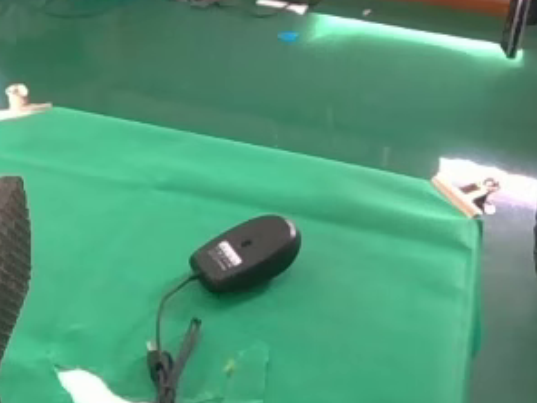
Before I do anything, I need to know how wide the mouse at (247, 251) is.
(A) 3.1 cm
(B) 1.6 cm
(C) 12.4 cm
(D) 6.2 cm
(D)
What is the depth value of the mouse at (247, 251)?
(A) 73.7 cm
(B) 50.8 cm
(A)
